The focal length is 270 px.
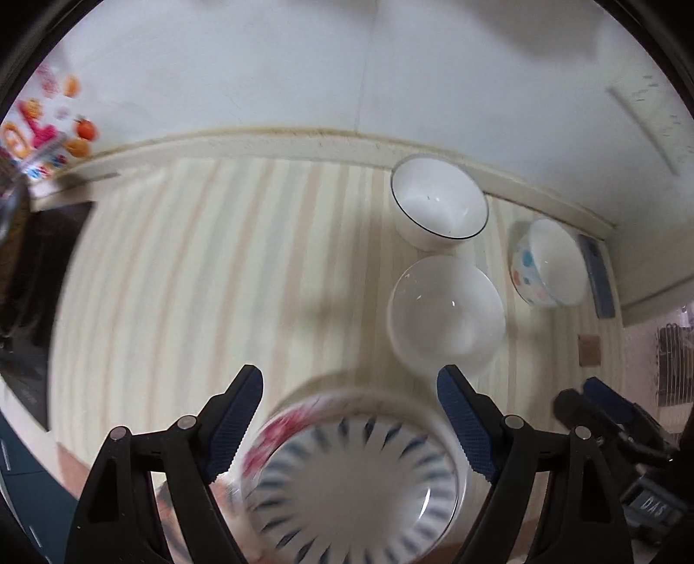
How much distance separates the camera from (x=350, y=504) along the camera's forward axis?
19.4 centimetres

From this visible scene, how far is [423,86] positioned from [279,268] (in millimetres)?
261

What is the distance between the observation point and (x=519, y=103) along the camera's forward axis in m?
0.197

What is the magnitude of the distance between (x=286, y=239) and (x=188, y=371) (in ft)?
0.607

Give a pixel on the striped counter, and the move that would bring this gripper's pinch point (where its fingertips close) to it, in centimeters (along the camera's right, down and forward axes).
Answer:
(208, 278), offset (-15.7, -5.2, 14.0)

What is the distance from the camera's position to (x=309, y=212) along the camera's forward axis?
11.99 inches

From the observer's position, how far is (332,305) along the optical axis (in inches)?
10.76

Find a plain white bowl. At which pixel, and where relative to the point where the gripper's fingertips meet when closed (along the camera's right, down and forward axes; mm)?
[446, 317], offset (111, -8, 149)

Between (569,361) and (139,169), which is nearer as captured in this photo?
(569,361)

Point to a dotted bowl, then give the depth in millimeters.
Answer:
[548, 263], 314 millimeters

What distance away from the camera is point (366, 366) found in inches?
10.14

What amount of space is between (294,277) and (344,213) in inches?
3.88

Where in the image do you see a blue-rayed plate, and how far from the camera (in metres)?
(351,482), 0.204 metres

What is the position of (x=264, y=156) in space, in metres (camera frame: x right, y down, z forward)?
(-0.116, -0.192, 0.325)

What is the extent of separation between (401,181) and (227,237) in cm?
21.6

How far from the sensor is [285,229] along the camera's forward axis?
29.5 cm

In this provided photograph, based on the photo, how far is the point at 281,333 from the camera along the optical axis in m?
0.260

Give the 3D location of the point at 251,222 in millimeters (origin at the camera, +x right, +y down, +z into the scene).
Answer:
(-115, -85, 295)

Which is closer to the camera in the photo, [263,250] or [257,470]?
[257,470]

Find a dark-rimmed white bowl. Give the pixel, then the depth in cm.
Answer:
(438,202), 32.2 cm

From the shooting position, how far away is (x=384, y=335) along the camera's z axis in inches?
10.57

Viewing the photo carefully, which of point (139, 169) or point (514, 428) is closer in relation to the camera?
point (514, 428)
